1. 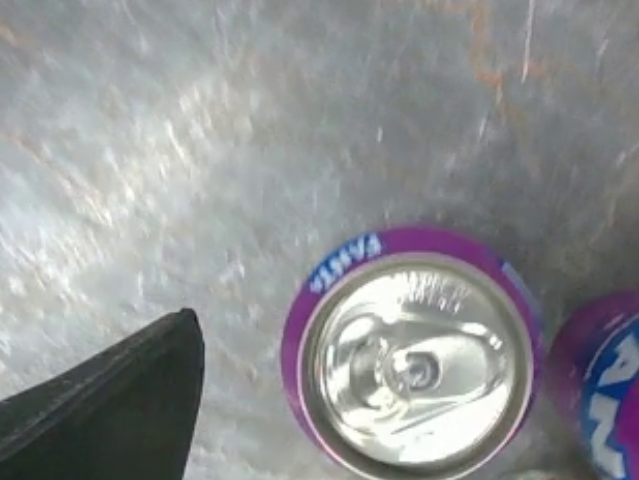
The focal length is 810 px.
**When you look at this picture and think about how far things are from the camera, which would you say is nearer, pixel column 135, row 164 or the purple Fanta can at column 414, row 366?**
purple Fanta can at column 414, row 366

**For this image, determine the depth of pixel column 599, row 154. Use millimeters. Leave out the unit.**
290

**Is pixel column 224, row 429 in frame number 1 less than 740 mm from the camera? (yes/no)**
Yes.

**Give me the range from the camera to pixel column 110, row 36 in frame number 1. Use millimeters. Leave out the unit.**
303

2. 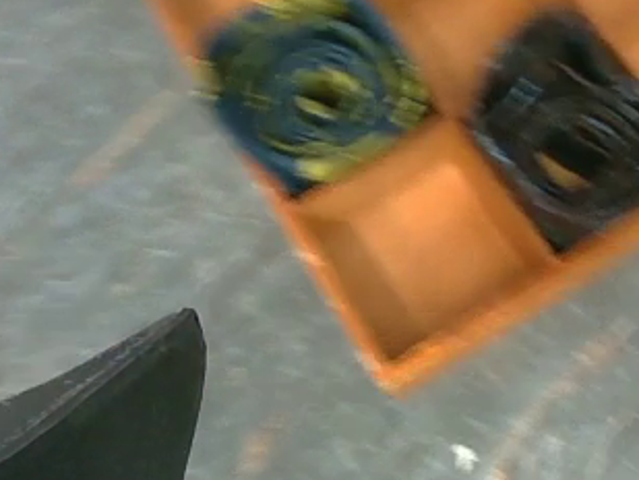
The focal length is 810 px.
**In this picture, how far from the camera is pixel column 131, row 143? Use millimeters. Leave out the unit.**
438

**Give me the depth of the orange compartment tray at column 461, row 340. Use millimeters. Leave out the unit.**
331

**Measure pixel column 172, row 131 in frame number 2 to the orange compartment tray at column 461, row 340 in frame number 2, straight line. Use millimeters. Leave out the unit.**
197

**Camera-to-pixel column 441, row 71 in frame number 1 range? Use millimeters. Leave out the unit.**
293

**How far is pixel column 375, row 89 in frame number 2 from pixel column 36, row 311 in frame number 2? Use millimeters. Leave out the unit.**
198

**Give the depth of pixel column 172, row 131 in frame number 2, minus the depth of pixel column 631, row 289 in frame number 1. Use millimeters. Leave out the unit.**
147

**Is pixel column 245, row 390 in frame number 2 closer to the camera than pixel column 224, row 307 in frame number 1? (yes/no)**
No.

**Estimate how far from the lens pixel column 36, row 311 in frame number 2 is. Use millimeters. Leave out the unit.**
417

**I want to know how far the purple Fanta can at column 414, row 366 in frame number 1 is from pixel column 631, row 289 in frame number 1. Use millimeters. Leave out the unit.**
139

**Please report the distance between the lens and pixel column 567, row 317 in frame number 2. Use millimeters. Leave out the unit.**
371

